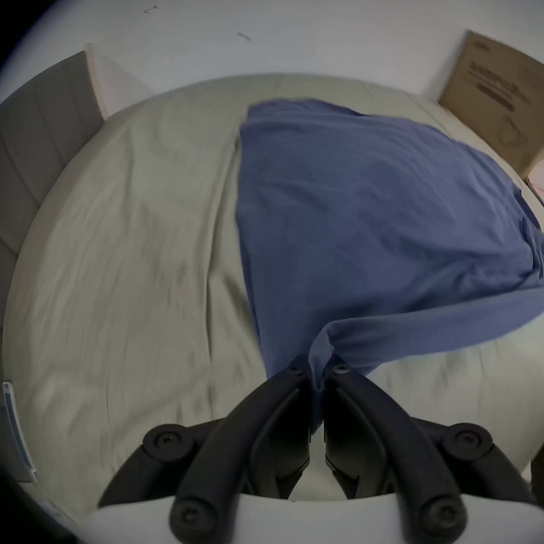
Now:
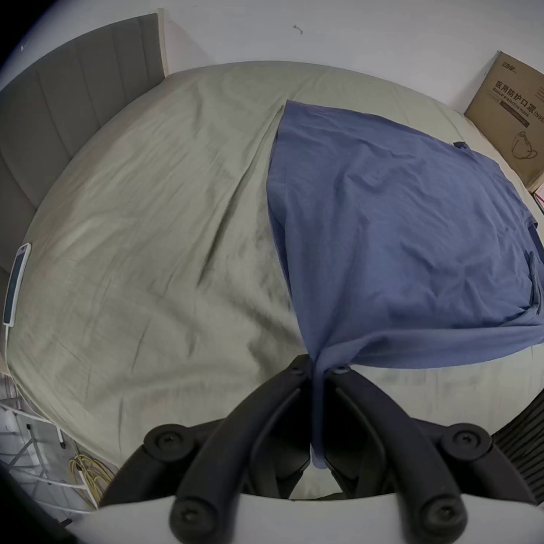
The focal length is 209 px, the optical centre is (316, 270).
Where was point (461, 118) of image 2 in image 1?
[436, 107]
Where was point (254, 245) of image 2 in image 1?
hidden
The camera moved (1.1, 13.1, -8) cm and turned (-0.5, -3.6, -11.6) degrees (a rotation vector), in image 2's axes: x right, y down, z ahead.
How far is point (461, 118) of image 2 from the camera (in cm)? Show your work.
Same point in image 1: (436, 107)
Lens distortion: too large to triangulate
Estimated depth ≈ 64.3 cm
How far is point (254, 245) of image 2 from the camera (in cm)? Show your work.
Same point in image 1: hidden, so can't triangulate
Estimated depth ≈ 19.5 cm
